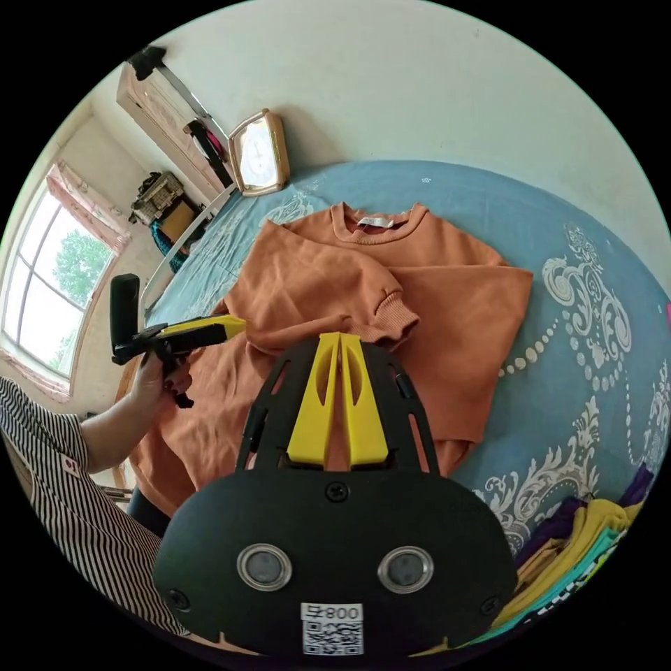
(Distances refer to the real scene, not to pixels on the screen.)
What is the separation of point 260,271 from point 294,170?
611 millimetres

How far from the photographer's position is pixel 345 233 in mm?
342

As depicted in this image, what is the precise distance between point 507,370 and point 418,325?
123 mm

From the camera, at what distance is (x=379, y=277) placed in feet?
0.808

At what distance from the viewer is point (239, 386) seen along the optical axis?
1.001ft

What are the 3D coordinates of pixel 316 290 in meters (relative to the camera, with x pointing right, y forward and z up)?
(-0.032, 0.284, 0.074)

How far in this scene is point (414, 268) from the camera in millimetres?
244

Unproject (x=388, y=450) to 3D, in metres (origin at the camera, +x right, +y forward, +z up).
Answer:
(0.017, 0.061, -0.038)

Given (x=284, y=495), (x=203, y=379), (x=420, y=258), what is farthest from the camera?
(x=203, y=379)

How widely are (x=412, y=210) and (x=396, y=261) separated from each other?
0.338 feet

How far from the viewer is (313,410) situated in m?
0.073

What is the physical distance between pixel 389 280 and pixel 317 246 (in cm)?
17.7

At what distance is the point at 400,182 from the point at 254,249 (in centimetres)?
37.4

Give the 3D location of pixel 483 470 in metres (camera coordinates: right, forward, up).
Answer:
(0.155, 0.148, -0.139)

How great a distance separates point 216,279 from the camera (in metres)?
0.504

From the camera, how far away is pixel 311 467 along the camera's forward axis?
5.7 centimetres

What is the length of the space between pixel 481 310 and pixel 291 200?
0.605 metres

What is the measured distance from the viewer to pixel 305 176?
561 mm

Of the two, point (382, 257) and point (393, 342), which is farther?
point (382, 257)

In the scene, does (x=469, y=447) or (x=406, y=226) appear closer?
(x=469, y=447)

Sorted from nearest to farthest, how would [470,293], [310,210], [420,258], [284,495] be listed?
[284,495] → [470,293] → [420,258] → [310,210]

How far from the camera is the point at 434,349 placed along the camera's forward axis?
8.39 inches

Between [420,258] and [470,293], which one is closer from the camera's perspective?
[470,293]
